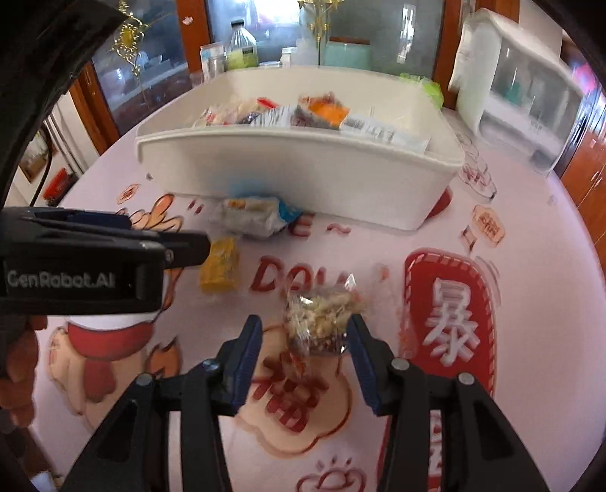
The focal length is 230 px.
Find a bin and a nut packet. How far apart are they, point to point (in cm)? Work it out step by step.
Bin: at (295, 140), depth ~ 13.9 cm
Nut packet: at (322, 318), depth ~ 12.5 cm
Gap across the image ~ 11.3 cm
Depth gap = 13.9 - 12.5 = 1.4 cm
Distance = sqrt(gap across the image**2 + depth gap**2) = sqrt(11.3**2 + 1.4**2) = 11.4 cm
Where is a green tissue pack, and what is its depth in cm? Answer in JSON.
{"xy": [428, 87], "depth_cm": 29.6}
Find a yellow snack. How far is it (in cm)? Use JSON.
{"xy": [222, 265], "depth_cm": 16.0}
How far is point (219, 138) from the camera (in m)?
0.149
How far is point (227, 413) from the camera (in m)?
0.065
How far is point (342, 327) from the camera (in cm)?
12.6
